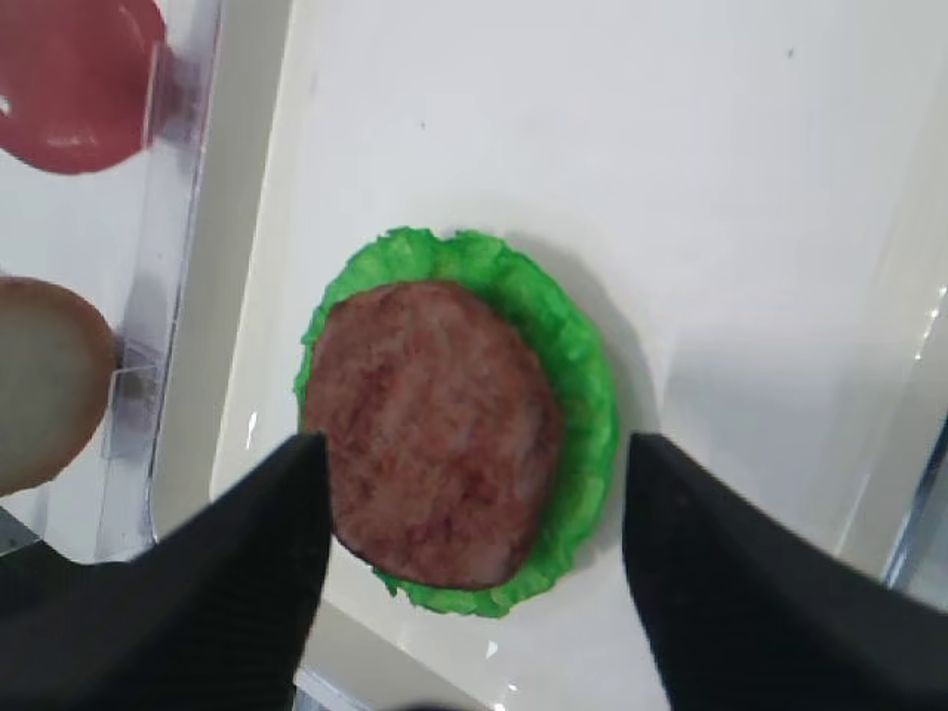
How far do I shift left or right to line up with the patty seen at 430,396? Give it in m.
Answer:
Left: 0.012 metres
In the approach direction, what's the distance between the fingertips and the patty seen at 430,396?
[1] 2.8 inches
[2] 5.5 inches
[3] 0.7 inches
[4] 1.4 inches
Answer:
1
